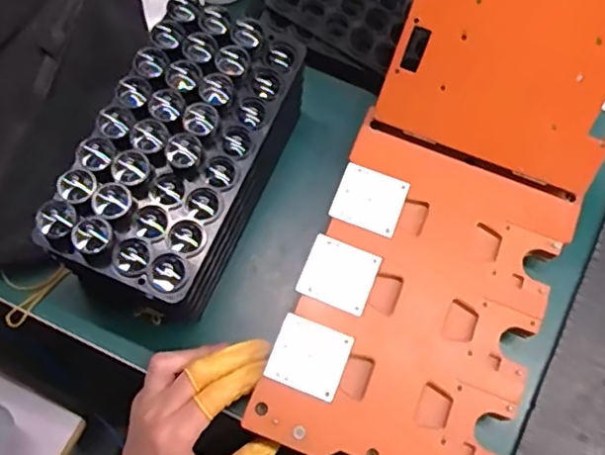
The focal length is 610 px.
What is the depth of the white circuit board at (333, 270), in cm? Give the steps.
Opposite edges: (305, 262), (371, 288)
Real span ~ 4.9 cm
Span in pixels = sqrt((371 - 305)**2 + (288 - 262)**2) = 71 px
Distance from the camera = focal length * real span / span in pixels = 610 * 4.9 / 71 = 42.1 cm
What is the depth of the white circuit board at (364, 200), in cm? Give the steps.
Opposite edges: (337, 188), (401, 211)
Real span ~ 4.9 cm
Span in pixels = sqrt((401 - 337)**2 + (211 - 188)**2) = 68 px
Distance from the camera = focal length * real span / span in pixels = 610 * 4.9 / 68 = 44.0 cm
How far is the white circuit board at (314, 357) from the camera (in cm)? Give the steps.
Opposite edges: (274, 343), (343, 371)
Real span ~ 4.9 cm
Span in pixels = sqrt((343 - 274)**2 + (371 - 343)**2) = 74 px
Distance from the camera = focal length * real span / span in pixels = 610 * 4.9 / 74 = 40.4 cm
